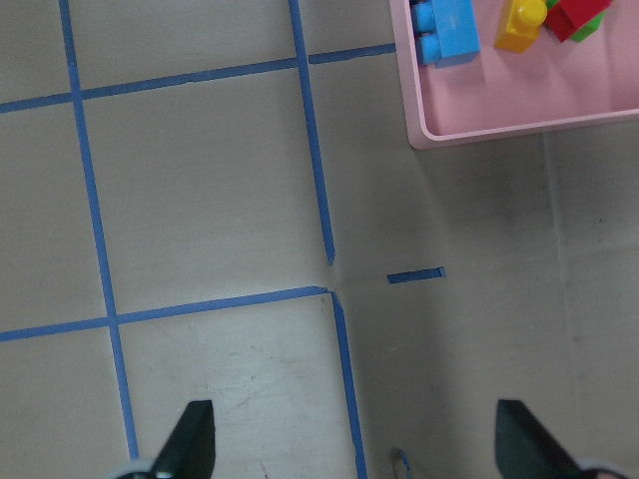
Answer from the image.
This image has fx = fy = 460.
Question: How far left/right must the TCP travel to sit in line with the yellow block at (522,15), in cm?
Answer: right by 16.8

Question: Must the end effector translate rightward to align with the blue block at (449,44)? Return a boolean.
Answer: True

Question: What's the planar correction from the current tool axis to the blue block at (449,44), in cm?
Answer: right by 10.7, up by 21.3

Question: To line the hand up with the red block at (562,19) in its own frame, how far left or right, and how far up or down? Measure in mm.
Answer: right by 210, up by 233

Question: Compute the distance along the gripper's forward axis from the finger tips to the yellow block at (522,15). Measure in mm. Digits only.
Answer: 291

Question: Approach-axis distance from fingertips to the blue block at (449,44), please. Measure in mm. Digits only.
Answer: 310

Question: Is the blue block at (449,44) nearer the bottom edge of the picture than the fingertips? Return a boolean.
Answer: False

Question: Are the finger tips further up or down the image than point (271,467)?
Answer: Up

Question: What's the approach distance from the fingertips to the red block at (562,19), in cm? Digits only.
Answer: 30.1

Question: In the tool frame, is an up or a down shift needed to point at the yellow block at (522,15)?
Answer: up

